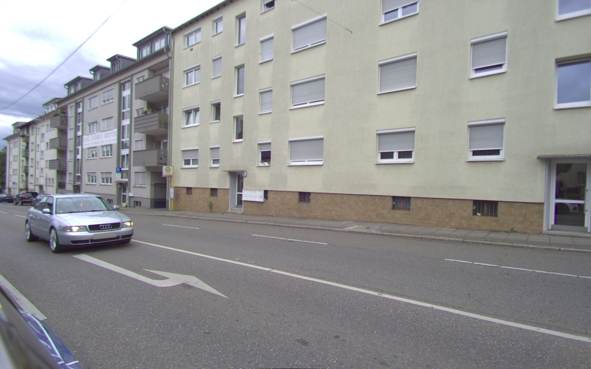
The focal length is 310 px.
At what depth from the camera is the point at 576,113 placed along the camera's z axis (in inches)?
362

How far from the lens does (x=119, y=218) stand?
28.2ft

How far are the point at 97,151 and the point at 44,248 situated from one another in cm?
3009

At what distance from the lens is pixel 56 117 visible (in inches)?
1602

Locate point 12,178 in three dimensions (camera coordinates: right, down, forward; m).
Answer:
(-55.12, -0.99, 60.86)

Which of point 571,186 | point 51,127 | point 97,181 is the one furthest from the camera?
point 51,127

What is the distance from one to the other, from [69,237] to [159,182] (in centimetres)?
1982

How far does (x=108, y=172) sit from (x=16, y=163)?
44.7m

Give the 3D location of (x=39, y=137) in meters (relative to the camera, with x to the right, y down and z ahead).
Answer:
(-39.55, -7.01, 48.37)

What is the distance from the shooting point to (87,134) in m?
35.4

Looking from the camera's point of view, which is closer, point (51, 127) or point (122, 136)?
point (122, 136)

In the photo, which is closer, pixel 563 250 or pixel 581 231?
pixel 563 250

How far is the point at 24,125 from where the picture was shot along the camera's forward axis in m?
52.2

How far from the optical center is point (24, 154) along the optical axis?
52.5 m

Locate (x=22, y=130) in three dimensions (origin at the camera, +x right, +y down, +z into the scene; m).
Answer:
(-49.40, -9.52, 56.46)

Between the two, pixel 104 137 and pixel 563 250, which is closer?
pixel 563 250

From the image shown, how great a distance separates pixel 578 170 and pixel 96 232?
17601mm

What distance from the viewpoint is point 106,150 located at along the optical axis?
32275 millimetres

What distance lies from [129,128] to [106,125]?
233 inches

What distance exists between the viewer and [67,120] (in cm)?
3977

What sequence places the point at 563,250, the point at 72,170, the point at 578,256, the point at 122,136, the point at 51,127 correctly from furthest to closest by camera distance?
the point at 51,127
the point at 72,170
the point at 122,136
the point at 563,250
the point at 578,256

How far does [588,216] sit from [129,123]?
1257 inches

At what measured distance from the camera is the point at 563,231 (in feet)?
31.3
